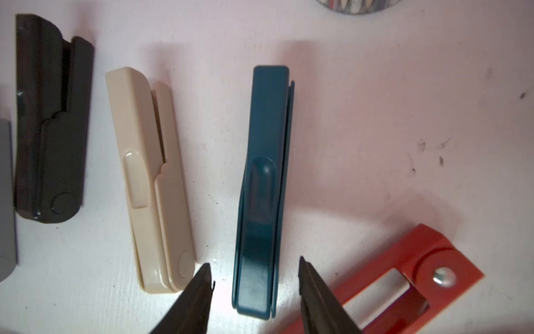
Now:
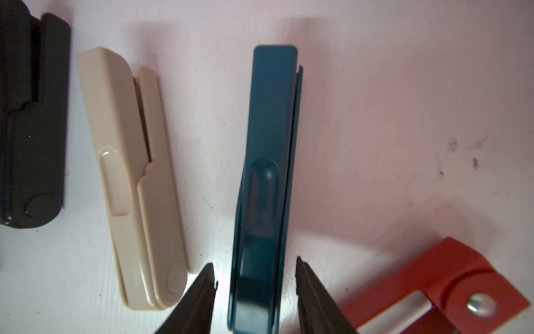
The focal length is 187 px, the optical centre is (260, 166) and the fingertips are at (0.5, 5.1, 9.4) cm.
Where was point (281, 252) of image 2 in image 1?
[277, 237]
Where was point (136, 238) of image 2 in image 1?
[152, 227]
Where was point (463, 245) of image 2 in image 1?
[432, 230]
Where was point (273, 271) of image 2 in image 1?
[271, 254]
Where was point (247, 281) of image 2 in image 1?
[249, 263]
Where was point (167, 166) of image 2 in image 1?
[178, 167]
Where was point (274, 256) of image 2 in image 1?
[271, 240]
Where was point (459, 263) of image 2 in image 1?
[427, 243]
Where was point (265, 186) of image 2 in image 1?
[264, 180]
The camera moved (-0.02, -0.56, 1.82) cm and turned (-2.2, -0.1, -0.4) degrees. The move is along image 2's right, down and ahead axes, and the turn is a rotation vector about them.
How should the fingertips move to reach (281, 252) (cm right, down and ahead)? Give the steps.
Match in image 1: (277, 237)
Lens distortion: small
With the camera's turn undone = (277, 237) rotated by (2.2, 0.1, 0.4) degrees = (277, 229)
Disparity in y = 229 - 252 = -23 px
Pixels from centre = 229 - 166 = 63 px
Depth = (focal length * move down - pixels from centre * move ahead) / disparity = (187 * (-0.56) - 63 * 1.82) / (-23) = (-104.72 - 114.66) / (-23) = -219.38 / (-23) = 9.5 cm
Right of the camera: about 1.1 cm
Down from the camera: about 4.1 cm
Offset = (right, down, depth) - fingertips = (1.1, 4.1, 9.5) - (0.5, 5.1, 9.4) = (0.6, -1.0, 0.1) cm
Between the fingers? maybe
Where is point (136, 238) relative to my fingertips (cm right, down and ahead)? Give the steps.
Match in image 1: (152, 227)
Lens distortion: small
With the camera's turn undone = (152, 227) rotated by (2.2, 0.1, 0.4) degrees = (153, 218)
Disparity in y = 218 - 238 = -20 px
Pixels from centre = 218 - 166 = 52 px
Depth = (focal length * move down - pixels from centre * move ahead) / disparity = (187 * (-0.56) - 52 * 1.82) / (-20) = (-104.72 - 94.64) / (-20) = -199.36 / (-20) = 10.0 cm
Right of the camera: about -6.6 cm
Down from the camera: about 3.5 cm
Offset = (right, down, depth) - fingertips = (-6.6, 3.5, 10.0) - (0.5, 5.1, 9.4) = (-7.1, -1.6, 0.6) cm
Between the fingers? no
